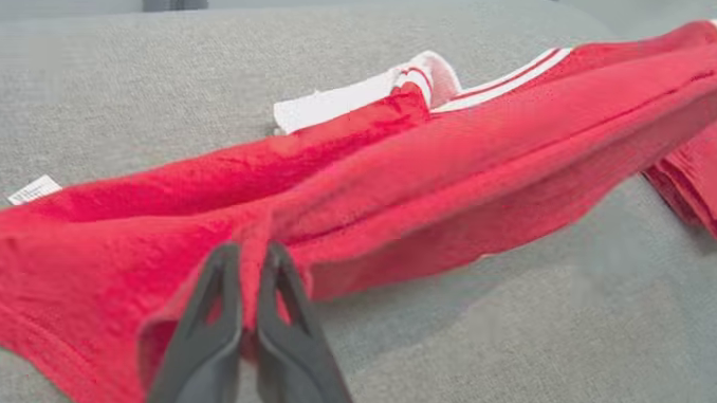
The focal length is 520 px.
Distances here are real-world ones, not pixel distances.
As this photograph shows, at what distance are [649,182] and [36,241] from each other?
0.478 m

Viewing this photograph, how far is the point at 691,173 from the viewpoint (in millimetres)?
473

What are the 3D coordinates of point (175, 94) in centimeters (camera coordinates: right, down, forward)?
(-11.7, -7.0, 32.3)

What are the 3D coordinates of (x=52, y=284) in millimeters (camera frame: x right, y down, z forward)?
(-137, 37, 209)

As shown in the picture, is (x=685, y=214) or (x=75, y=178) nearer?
(x=75, y=178)

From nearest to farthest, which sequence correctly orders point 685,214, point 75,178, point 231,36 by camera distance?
1. point 75,178
2. point 231,36
3. point 685,214

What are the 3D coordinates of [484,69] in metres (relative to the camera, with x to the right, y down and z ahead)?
(0.109, -0.116, 0.501)

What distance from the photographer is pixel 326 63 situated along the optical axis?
0.405 meters

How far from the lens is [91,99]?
293 mm

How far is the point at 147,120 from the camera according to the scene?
0.301m

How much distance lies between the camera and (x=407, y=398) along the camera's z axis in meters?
0.277

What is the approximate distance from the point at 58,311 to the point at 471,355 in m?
0.224

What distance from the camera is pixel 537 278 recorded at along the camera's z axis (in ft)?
1.206

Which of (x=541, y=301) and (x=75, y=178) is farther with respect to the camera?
(x=541, y=301)

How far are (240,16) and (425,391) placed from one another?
299 mm

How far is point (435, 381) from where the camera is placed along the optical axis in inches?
11.43

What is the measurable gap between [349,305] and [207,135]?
134mm

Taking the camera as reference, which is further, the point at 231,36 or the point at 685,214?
the point at 685,214

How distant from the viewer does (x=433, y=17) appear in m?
0.525

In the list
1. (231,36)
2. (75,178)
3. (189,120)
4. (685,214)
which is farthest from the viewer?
(685,214)

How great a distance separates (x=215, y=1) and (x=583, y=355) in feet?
2.179

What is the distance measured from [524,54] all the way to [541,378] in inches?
13.26

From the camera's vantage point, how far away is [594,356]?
0.354 metres
